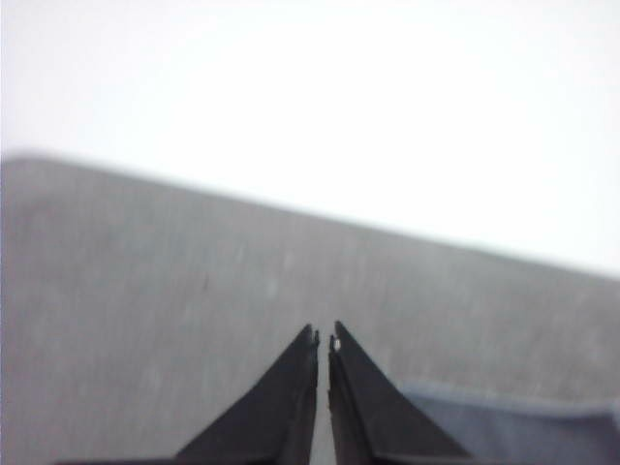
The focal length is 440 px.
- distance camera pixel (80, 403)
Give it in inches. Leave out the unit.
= 12.8
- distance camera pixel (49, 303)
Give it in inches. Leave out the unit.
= 16.2
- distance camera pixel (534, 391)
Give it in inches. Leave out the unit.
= 18.7
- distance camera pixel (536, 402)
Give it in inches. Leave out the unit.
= 18.0
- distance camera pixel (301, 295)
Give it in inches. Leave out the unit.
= 20.9
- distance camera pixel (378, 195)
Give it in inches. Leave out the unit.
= 30.4
